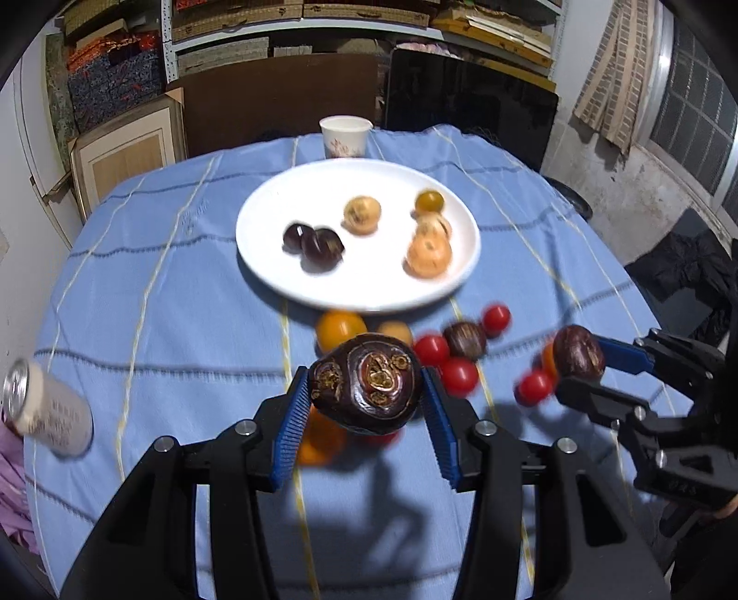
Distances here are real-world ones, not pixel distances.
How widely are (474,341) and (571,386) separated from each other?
10.6 centimetres

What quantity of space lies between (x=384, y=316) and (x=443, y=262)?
2.93 inches

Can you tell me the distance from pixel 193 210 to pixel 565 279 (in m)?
0.49

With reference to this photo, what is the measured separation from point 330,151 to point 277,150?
0.15 meters

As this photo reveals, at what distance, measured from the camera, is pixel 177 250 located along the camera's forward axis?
0.915 ft

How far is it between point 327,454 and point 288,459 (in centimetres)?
8.6

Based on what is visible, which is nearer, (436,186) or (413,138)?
(436,186)

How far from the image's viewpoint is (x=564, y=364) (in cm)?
11.7

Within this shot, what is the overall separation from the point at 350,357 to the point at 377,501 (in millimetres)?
123

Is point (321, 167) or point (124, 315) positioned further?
point (321, 167)

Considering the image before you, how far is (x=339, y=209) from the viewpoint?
1.077 ft

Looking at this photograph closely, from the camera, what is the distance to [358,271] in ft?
0.88

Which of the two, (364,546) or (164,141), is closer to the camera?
(364,546)

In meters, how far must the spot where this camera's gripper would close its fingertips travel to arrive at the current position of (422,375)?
0.03

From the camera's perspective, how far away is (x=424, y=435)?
0.617 feet

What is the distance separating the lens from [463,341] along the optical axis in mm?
213

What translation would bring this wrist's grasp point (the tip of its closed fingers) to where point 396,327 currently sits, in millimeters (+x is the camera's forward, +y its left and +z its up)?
(84, -25, 17)

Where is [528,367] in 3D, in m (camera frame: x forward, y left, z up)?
(0.227, -0.152, -0.059)

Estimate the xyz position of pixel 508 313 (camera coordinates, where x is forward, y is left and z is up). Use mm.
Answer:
(228, -127, -8)

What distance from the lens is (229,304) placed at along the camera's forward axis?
24.1 centimetres

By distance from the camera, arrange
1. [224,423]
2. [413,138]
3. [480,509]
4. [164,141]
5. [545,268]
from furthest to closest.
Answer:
[164,141] → [413,138] → [545,268] → [224,423] → [480,509]

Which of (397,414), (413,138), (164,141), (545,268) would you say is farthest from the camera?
(164,141)

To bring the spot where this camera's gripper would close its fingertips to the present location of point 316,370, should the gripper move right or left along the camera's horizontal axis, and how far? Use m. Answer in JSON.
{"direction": "left", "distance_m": 0.019}

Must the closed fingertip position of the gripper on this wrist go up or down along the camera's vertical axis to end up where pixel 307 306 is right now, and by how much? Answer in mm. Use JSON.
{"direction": "up", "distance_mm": 33}

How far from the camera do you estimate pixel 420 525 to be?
0.15 metres

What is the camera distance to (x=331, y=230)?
0.26 m

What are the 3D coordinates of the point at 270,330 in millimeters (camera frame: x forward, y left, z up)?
(229, 78, -22)
